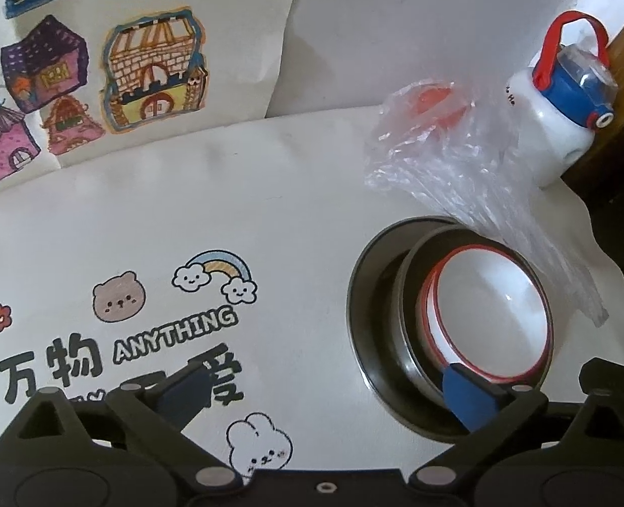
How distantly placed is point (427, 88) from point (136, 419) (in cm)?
31.6

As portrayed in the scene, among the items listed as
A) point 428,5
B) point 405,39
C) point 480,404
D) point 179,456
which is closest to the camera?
point 179,456

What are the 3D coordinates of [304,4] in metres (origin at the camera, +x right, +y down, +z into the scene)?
(-0.007, -0.184, 0.233)

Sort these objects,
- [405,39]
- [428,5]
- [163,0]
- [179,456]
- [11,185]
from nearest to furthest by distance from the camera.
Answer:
1. [179,456]
2. [163,0]
3. [11,185]
4. [428,5]
5. [405,39]

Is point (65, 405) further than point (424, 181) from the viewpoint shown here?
No

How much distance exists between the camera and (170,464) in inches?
2.36

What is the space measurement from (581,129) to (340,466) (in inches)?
14.03

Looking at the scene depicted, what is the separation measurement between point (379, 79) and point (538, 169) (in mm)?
185

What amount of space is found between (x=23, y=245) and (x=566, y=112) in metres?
0.470

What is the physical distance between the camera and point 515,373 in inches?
7.24

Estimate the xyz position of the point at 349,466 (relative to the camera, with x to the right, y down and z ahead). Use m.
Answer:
(0.023, 0.134, 0.209)

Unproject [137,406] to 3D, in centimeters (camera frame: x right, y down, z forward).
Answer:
(-4.5, 3.8, 8.2)

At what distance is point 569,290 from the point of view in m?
0.188

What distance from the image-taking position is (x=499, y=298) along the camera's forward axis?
0.206 m

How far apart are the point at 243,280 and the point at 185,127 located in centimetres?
14.3

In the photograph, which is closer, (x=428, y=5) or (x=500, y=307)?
(x=500, y=307)

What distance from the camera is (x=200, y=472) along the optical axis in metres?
0.058

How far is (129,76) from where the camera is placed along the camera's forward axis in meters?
0.224

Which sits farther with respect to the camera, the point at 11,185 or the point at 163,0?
the point at 11,185

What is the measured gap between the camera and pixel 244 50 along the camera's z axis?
0.821 feet

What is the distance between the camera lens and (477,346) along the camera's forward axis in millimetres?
189

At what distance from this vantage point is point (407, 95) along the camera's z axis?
0.979 feet

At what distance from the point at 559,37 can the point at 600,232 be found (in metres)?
0.563
